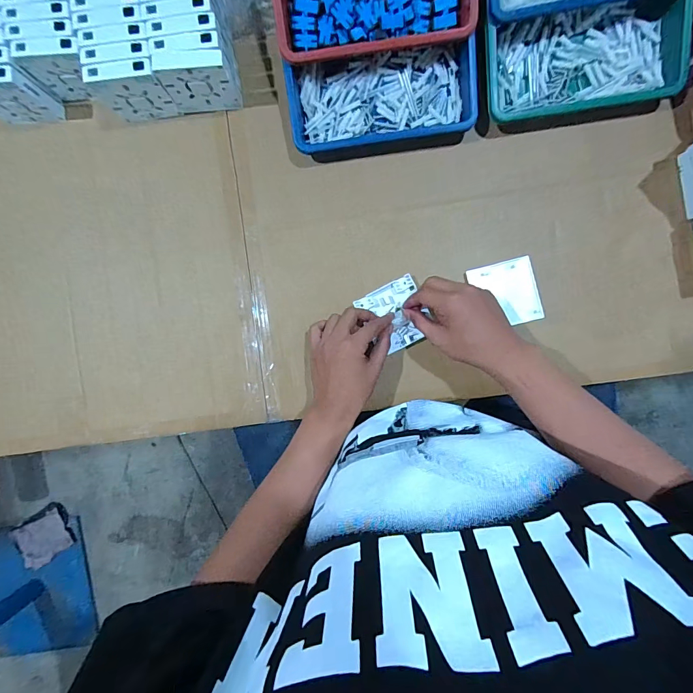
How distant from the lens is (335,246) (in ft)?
1.836

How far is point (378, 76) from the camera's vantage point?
510 millimetres

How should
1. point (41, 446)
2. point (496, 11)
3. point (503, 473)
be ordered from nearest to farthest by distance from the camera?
point (503, 473) → point (496, 11) → point (41, 446)

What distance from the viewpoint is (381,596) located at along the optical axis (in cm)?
22.6

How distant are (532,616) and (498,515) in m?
0.073

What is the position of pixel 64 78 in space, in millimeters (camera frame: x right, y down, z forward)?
(-380, -361, 515)

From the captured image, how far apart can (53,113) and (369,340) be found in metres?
0.555

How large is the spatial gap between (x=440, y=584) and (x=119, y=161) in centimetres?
67.7

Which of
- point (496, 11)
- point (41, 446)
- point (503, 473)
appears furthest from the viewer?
point (41, 446)

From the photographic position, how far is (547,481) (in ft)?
0.958

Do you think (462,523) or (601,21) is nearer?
(462,523)

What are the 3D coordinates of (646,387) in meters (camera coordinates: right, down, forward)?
(0.965, 0.133, 1.229)

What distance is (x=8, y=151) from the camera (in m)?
0.577

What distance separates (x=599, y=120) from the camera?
0.514 m

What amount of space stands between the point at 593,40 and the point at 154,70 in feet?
1.817

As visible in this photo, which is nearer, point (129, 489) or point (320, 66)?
point (320, 66)

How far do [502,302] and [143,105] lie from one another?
559mm

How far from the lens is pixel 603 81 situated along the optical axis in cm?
49.6

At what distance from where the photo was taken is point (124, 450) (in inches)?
51.71

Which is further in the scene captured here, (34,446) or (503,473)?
(34,446)

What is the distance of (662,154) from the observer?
0.509m

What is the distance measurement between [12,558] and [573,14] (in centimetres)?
200.1

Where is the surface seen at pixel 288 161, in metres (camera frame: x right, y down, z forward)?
(-0.083, -0.263, 0.542)
